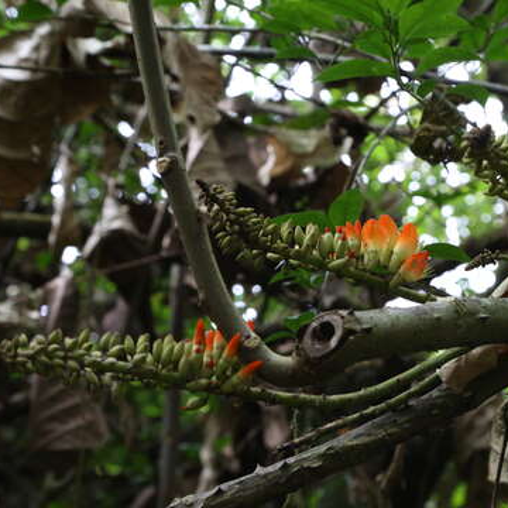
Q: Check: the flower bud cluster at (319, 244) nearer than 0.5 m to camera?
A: Nope
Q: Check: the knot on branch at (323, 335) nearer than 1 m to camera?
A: Yep
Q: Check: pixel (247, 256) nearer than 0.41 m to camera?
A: Nope
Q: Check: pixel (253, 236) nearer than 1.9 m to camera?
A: Yep
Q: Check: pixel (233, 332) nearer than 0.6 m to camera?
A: Nope
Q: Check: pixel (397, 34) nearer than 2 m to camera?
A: Yep
